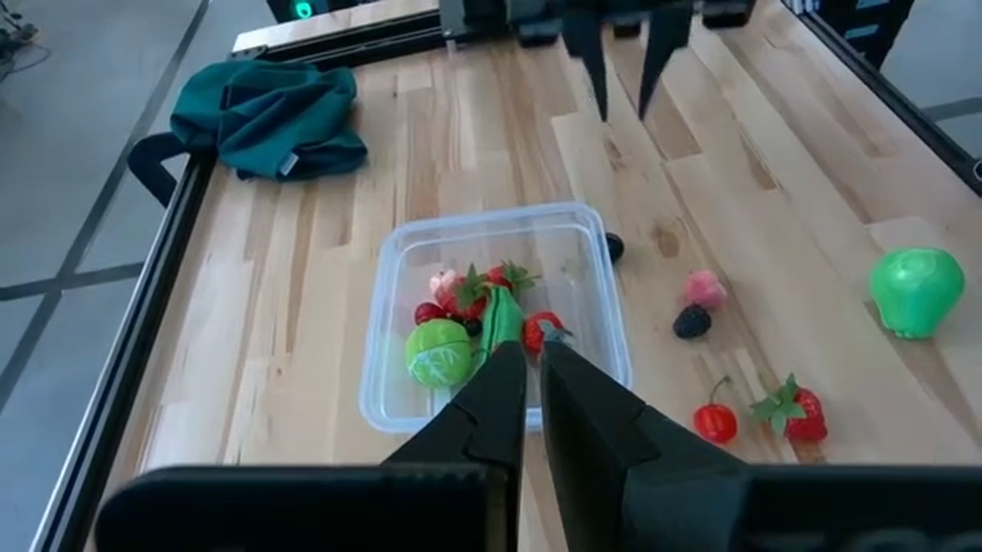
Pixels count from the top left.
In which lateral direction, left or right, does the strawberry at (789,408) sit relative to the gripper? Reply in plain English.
Pretty sure it's right.

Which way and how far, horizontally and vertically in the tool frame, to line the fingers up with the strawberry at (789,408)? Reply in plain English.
The alignment correction needed for the strawberry at (789,408) in the gripper's frame is 17.5 centimeters right and 12.7 centimeters down.

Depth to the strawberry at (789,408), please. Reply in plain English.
The camera is 31.1 centimeters from the strawberry at (789,408).

